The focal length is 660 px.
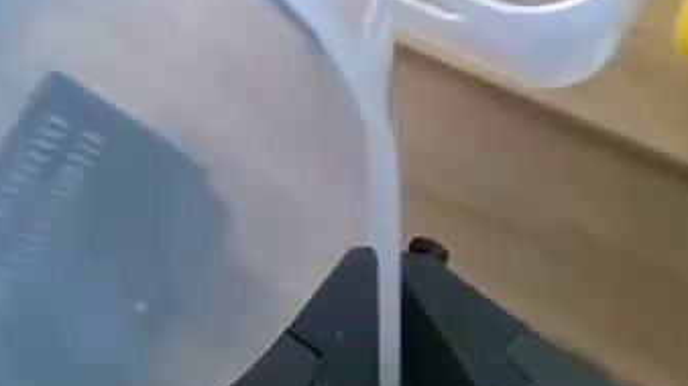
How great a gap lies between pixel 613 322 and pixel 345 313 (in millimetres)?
209

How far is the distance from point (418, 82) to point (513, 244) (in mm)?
86

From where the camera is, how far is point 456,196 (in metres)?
0.288

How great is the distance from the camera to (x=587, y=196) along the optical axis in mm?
271

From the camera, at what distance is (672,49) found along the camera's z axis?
272mm

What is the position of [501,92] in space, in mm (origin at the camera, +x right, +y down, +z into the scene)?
(69, -45, 291)

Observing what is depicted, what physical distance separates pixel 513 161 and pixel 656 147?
0.055 metres

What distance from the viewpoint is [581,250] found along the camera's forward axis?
0.875ft

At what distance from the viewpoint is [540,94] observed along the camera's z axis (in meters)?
0.285

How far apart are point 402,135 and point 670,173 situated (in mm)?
111

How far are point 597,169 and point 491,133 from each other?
4.6cm

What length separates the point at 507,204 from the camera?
0.918ft

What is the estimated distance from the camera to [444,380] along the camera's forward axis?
7.4 cm

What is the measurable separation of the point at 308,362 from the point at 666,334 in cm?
22.5

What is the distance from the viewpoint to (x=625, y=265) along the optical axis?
260 mm

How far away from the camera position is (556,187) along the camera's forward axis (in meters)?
0.275

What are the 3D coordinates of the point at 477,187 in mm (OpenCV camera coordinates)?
(57, -2, 286)

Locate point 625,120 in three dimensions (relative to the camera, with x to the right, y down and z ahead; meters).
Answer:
(0.115, -0.030, 0.272)
